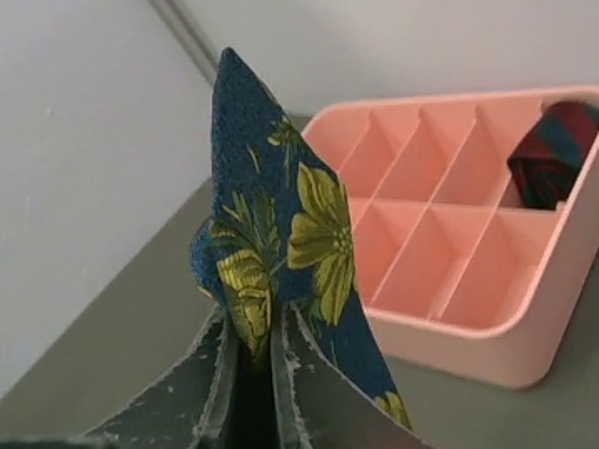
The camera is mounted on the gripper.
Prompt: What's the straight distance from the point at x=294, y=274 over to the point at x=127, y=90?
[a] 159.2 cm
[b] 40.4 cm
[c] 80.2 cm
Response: c

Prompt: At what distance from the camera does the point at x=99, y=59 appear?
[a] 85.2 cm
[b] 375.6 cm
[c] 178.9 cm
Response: a

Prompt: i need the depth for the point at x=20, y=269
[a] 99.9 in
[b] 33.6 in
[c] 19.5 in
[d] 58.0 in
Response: b

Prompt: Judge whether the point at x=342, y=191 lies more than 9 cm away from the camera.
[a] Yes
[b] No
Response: a

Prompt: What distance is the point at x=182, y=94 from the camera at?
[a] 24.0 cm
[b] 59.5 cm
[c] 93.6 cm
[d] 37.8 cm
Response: c

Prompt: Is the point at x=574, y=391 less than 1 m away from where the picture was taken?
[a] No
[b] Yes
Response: b

